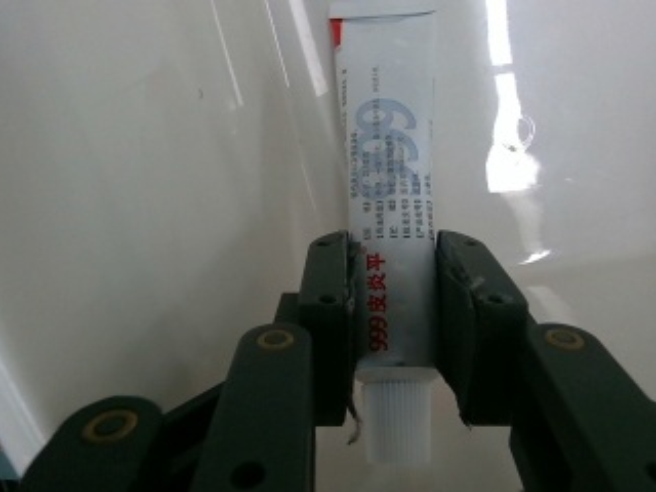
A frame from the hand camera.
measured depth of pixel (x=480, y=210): 16.1 cm.
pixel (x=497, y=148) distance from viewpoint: 15.3 cm.
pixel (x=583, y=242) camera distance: 15.9 cm.
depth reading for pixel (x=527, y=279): 16.7 cm.
